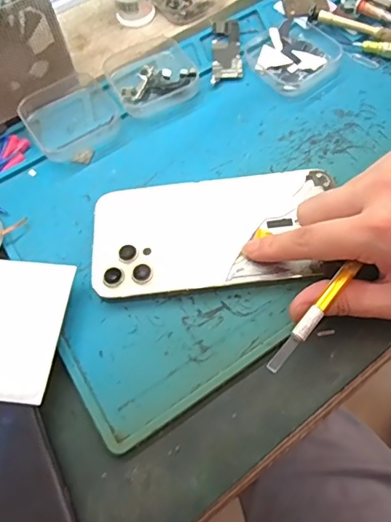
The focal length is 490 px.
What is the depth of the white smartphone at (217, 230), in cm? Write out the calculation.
Edges: (94, 213), (331, 186)
Physical size parallel to the image plane ≈ 15.3 cm
Size in the image = √((331 − 94)² + (213 − 186)²) = 239 px
Depth = focal length × physical size ÷ size in the image = 490 × 15.3 ÷ 239 = 31.4 cm
